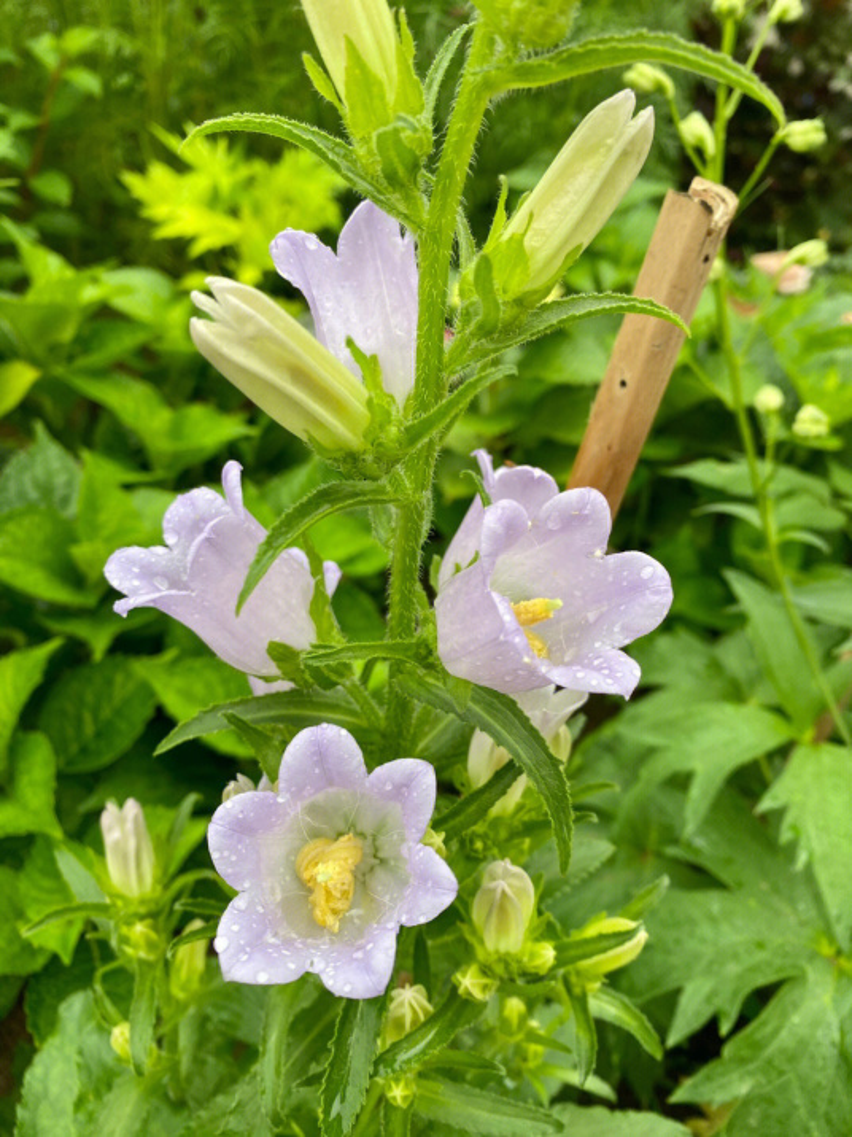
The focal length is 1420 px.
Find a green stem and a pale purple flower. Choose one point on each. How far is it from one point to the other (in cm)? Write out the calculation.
Green stem: pixel (431, 355), depth ≈ 32.0 cm
Pale purple flower: pixel (326, 867), depth ≈ 33.1 cm
Offset across the image ≈ 12.1 cm
Depth offset = 33.1 − 32.0 = 1.1 cm
Straight-line distance = √(offset across the image² + depth offset²) = √(12.1² + 1.1²) = 12.1 cm
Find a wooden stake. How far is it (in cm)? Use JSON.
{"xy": [650, 337], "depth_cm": 39.4}
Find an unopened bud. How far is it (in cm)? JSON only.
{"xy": [580, 188], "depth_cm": 31.2}
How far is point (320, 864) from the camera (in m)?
0.334
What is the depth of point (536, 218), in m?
0.314
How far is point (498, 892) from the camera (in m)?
0.361
